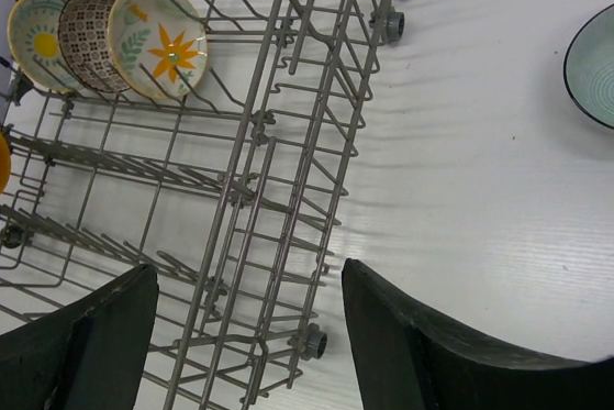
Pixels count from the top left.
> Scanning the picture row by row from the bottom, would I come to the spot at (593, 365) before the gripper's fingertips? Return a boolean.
True.
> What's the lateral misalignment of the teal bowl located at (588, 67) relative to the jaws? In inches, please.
About 10.6 in to the right, I think.
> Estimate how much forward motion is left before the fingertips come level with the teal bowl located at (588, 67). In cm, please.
23.4 cm along the approach axis.
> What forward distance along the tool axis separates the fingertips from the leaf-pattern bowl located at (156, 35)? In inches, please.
15.8 in.
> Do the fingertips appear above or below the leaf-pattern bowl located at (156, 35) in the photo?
In the photo, the fingertips are below the leaf-pattern bowl located at (156, 35).
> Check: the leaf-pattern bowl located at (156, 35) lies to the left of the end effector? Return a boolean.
true
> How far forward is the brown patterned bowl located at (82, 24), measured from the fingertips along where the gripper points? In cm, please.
Looks like 37.5 cm.
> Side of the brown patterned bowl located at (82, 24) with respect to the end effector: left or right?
That's left.
